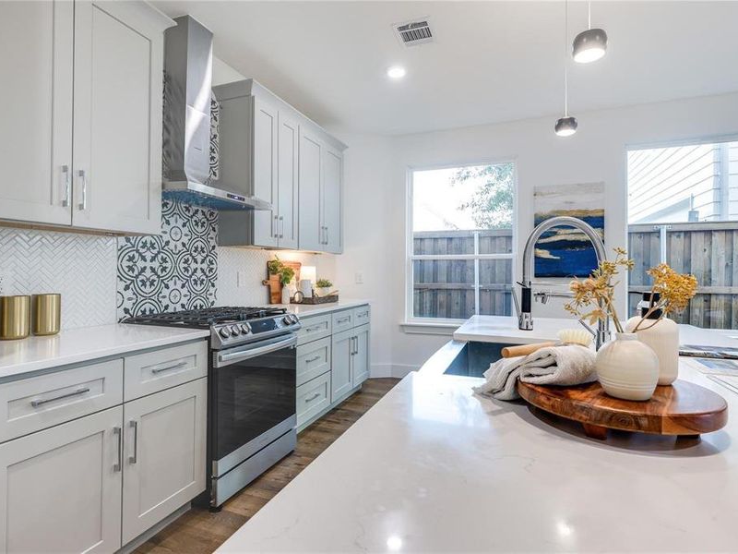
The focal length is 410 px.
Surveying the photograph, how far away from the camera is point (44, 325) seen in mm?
1712

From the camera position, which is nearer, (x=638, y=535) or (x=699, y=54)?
(x=638, y=535)

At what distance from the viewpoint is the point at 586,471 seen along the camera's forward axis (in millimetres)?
656

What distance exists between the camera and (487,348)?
6.49ft

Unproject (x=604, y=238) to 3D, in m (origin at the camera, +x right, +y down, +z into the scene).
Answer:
(2.21, -0.36, 3.93)

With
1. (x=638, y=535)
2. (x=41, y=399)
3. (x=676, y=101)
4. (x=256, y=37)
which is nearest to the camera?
(x=638, y=535)

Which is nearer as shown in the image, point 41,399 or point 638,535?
point 638,535

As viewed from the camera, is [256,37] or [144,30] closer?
[144,30]

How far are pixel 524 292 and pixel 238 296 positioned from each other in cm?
214

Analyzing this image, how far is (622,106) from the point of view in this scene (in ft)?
12.7

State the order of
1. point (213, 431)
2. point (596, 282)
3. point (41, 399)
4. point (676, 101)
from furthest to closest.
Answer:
point (676, 101), point (213, 431), point (41, 399), point (596, 282)

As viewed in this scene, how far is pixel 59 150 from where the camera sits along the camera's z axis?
1603 mm

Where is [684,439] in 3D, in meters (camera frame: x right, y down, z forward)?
(0.59, 0.31, 0.79)

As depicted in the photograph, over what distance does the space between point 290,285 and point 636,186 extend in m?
3.39

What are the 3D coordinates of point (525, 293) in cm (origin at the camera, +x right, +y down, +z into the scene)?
(80, 8, 212)

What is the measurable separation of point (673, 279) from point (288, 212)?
2789mm

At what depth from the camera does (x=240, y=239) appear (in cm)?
288

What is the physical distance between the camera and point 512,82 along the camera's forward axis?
131 inches

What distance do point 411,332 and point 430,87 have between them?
8.21 ft

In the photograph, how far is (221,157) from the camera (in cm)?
291

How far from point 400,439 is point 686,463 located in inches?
18.5

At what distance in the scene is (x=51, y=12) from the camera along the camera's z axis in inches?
61.7

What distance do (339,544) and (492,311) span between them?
4.16 meters
